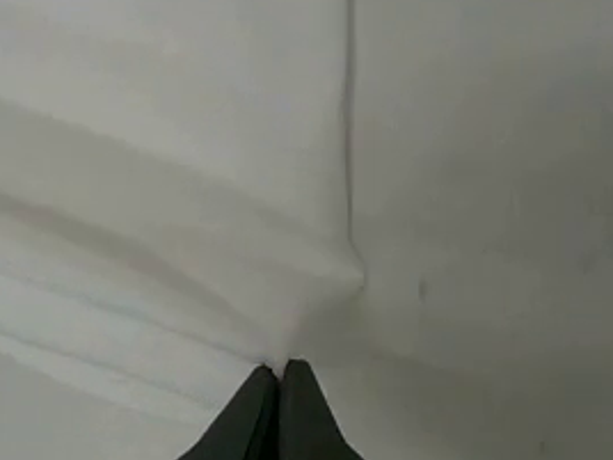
Q1. What's the length of the vector from the spot at pixel (168, 326) to the spot at pixel (207, 17), in cm?
A1. 6.9

Q2. Camera-to-spot at pixel (8, 399) range, in cm?
A2. 24.7

Q3. When you look at this photo, can you tell me which of the two, the spot at pixel (12, 355) or the spot at pixel (467, 440), is positioned farther away from the camera that took it?
A3. spot at pixel (12, 355)

Q4. What's the depth of the spot at pixel (207, 17) in this frame, in cm?
A4. 18.1

Q5. Compute the depth of the spot at pixel (168, 326) in camera coordinates. Answer in cm.
A5. 20.4

Q6. how far away is the spot at pixel (524, 355) from the camera in this shot
Answer in cm.
A6. 15.4

